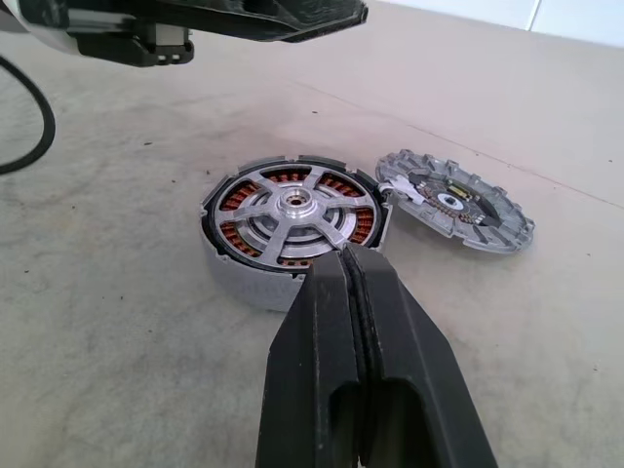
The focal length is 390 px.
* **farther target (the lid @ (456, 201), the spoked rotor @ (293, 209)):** The lid
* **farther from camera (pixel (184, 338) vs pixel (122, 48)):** Pixel (184, 338)
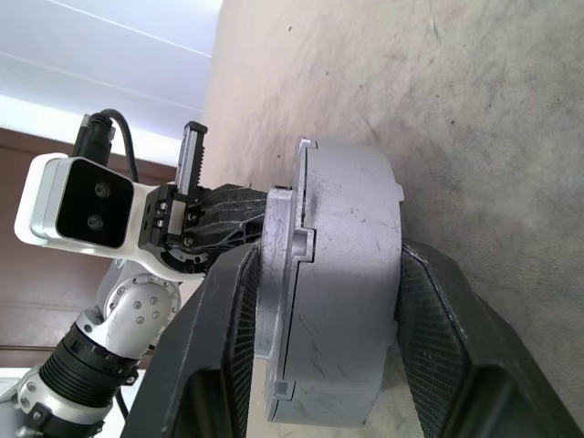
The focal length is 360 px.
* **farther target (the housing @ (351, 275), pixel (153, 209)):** Pixel (153, 209)
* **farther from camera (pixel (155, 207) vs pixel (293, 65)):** Pixel (293, 65)
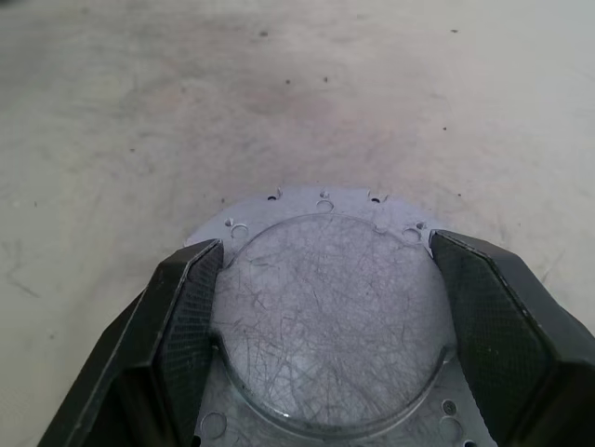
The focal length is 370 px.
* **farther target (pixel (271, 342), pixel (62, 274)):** Pixel (62, 274)
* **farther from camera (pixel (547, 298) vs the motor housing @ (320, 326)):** The motor housing @ (320, 326)
